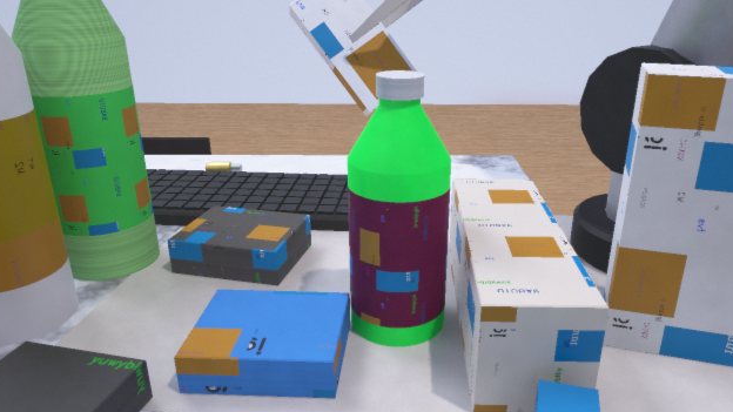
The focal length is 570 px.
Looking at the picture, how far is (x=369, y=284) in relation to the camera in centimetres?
37.8

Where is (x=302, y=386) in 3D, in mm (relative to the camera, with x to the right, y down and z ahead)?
(-37, 106, 341)

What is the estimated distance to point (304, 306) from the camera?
0.387 meters

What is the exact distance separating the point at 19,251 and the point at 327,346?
21.3 cm

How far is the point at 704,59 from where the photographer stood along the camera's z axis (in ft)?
1.302

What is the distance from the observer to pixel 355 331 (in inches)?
15.99

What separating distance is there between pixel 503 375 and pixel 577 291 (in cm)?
6.2

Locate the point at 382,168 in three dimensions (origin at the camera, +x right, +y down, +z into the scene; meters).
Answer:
(0.010, -0.022, 0.344)

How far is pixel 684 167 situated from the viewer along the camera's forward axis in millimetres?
325

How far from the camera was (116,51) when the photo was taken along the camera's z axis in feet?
1.441

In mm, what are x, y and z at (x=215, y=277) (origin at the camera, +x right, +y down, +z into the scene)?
(-123, 59, 479)

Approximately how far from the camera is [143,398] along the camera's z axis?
0.340m

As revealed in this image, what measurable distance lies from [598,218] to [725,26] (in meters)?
0.182

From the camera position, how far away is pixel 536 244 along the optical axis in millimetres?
363

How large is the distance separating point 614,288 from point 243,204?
0.368m

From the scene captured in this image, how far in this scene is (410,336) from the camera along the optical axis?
0.386 metres
